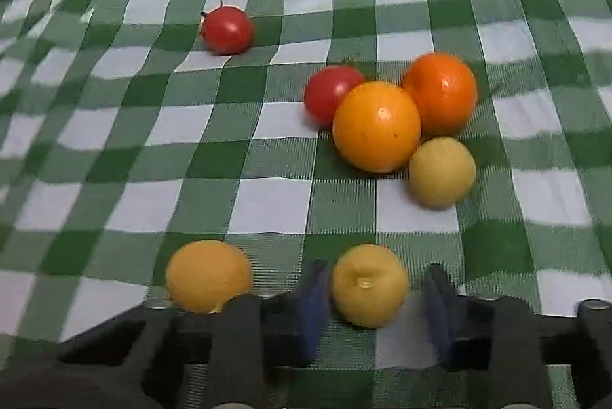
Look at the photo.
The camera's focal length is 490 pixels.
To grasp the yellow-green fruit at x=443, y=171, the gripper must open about 3 cm.
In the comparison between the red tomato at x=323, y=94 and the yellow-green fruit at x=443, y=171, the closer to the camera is the yellow-green fruit.
